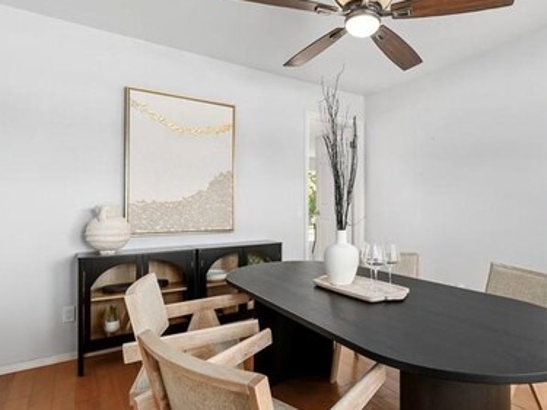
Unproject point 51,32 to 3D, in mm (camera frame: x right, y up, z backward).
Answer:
(-1556, 1229, -3006)

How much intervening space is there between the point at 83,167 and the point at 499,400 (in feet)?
10.1

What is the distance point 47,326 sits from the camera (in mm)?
2859

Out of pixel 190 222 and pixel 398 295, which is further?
pixel 190 222

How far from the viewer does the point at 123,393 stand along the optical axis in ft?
7.59

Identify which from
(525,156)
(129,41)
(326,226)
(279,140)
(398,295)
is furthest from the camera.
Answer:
(326,226)

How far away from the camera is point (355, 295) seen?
1.49 meters

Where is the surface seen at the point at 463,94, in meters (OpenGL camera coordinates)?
(1.84, 1.06, -3.25)

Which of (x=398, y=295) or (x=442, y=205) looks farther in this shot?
(x=442, y=205)

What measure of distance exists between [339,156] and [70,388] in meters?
2.24

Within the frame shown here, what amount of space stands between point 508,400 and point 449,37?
2.83 metres

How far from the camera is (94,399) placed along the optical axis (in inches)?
89.5

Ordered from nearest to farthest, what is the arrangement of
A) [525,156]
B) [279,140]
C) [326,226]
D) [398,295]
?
[398,295]
[525,156]
[279,140]
[326,226]

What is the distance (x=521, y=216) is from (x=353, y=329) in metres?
2.42

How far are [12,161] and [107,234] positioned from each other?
78 cm

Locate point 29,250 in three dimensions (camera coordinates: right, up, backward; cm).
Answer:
(-169, -34, -284)

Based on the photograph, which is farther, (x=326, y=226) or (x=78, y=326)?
(x=326, y=226)

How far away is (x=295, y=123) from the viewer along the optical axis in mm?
3960

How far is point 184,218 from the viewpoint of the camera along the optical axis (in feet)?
10.9

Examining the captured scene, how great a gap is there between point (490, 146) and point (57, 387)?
3.78 m

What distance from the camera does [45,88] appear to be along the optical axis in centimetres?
296

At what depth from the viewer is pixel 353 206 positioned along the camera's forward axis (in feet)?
14.5

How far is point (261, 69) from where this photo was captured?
3751 mm
